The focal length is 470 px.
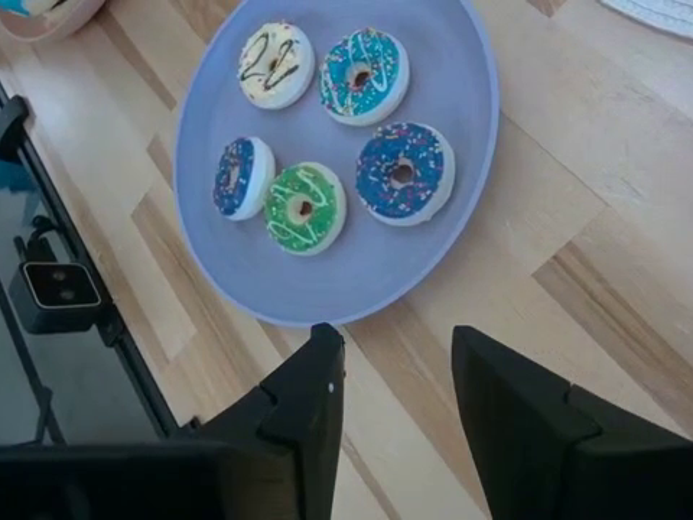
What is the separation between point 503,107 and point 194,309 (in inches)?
8.69

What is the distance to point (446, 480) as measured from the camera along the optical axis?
0.218 metres

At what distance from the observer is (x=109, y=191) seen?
366 millimetres

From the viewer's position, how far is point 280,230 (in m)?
0.251

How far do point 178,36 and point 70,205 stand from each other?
16.7 cm

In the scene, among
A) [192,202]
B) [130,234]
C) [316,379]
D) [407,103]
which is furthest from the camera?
[130,234]

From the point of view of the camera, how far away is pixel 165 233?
0.330m

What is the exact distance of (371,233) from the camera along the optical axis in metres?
0.237

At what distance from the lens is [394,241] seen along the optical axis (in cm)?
23.0

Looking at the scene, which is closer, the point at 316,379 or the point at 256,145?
the point at 316,379

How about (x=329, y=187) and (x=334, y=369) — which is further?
(x=329, y=187)

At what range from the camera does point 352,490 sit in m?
0.242

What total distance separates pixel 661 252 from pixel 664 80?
6.9 cm

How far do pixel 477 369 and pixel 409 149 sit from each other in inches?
5.88

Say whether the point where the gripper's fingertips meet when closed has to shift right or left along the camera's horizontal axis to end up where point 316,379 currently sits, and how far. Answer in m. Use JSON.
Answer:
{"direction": "left", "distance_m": 0.017}

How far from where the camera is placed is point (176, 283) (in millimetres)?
320

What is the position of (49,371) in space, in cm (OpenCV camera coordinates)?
(-106.0, 40.0, 168.9)

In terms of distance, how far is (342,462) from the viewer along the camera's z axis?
0.246m

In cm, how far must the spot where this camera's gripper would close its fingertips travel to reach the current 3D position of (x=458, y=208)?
11.4

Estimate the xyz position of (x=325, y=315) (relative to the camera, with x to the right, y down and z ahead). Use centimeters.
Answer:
(-1.0, 2.7, 23.2)

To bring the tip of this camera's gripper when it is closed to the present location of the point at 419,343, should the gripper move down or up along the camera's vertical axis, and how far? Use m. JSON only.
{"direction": "down", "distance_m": 0.022}

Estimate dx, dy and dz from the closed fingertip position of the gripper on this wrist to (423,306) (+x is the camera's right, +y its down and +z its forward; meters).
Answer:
(0.025, 0.004, 0.121)

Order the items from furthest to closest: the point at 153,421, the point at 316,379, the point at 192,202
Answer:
1. the point at 153,421
2. the point at 192,202
3. the point at 316,379

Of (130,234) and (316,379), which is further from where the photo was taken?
(130,234)

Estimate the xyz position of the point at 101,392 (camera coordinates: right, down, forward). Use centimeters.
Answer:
(-79.3, 42.8, 153.2)

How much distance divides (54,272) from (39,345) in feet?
5.570

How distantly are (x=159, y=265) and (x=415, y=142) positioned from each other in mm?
205
